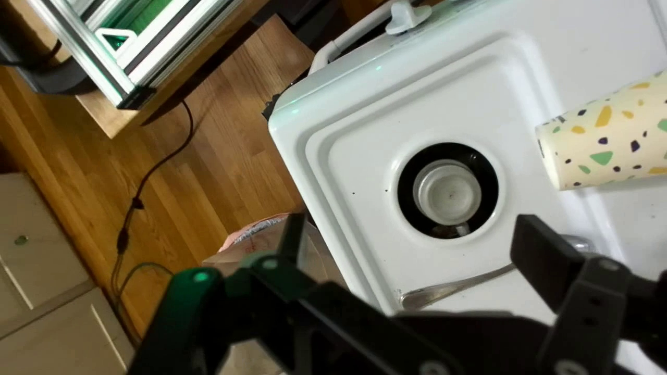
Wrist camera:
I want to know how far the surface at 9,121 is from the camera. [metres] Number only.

1.59

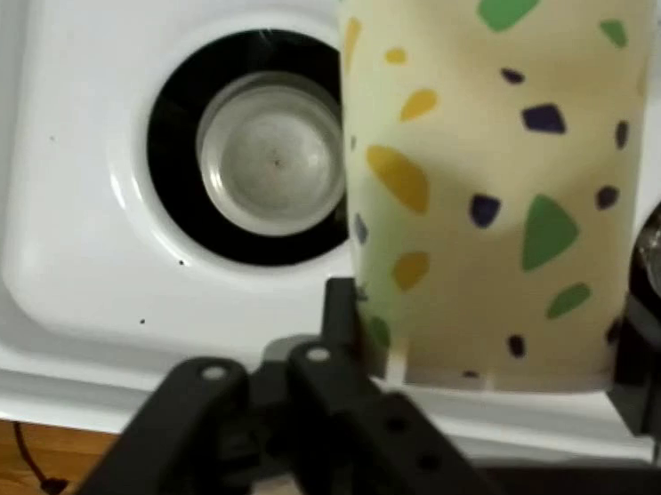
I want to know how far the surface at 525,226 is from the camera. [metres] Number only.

0.12

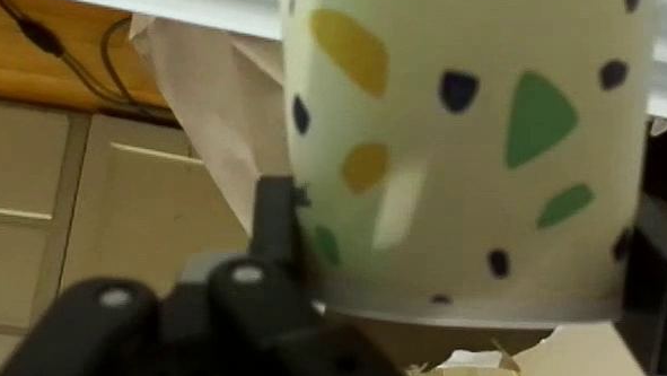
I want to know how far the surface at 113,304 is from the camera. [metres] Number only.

0.11

